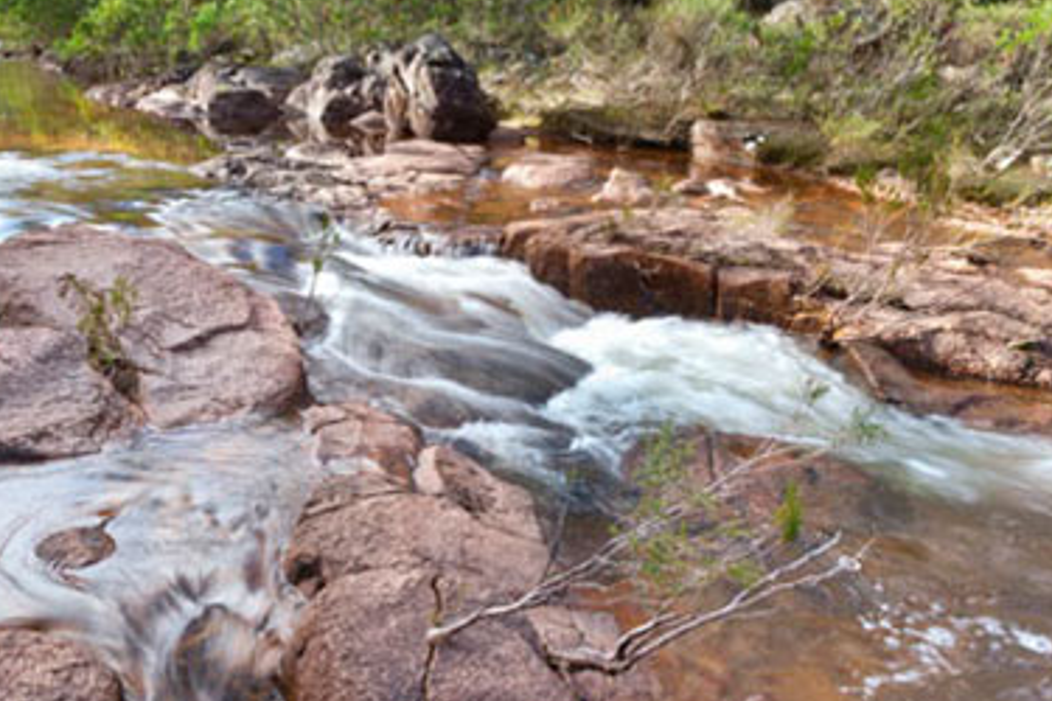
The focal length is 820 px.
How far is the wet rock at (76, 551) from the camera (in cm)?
340.0
